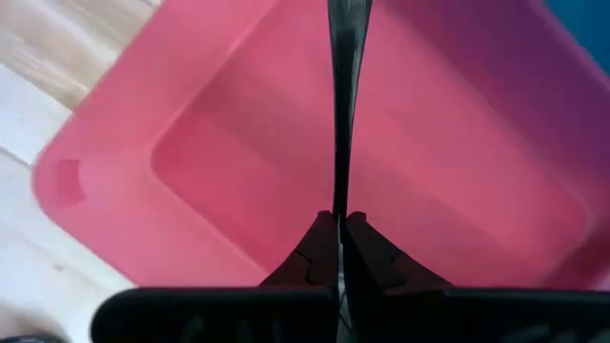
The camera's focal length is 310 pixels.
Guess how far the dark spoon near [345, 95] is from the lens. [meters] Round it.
0.09 m
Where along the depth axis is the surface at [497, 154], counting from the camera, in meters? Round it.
0.18 m
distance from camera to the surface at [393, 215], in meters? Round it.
0.19 m
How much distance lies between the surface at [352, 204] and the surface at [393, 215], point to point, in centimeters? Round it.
3 cm
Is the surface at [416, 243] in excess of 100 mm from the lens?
yep
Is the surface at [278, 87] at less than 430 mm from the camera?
yep
